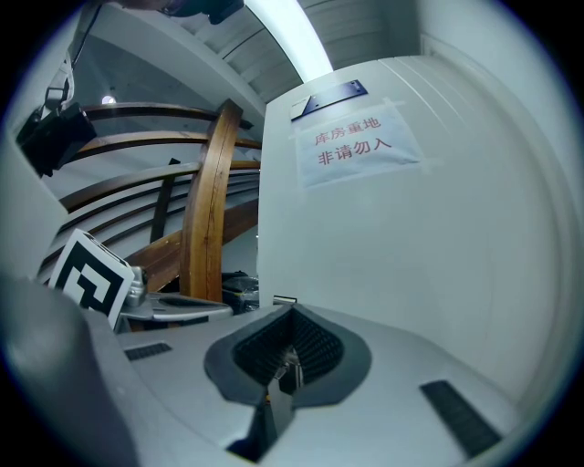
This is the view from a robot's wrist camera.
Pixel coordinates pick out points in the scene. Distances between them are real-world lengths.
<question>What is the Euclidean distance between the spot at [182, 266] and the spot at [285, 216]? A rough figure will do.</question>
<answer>~51 cm.</answer>
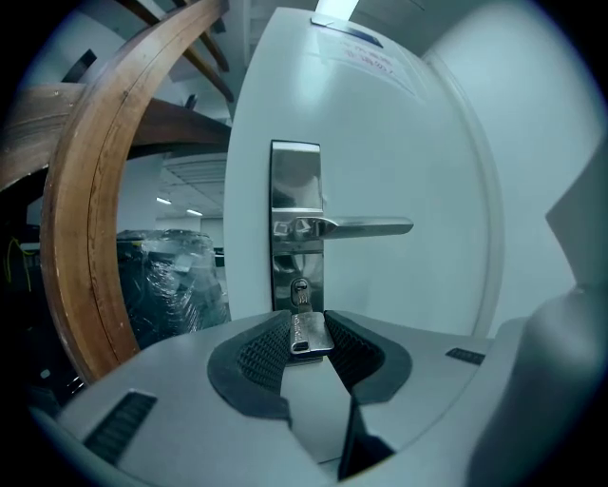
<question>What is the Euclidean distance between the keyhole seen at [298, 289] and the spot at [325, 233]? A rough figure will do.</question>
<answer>~8 cm.</answer>
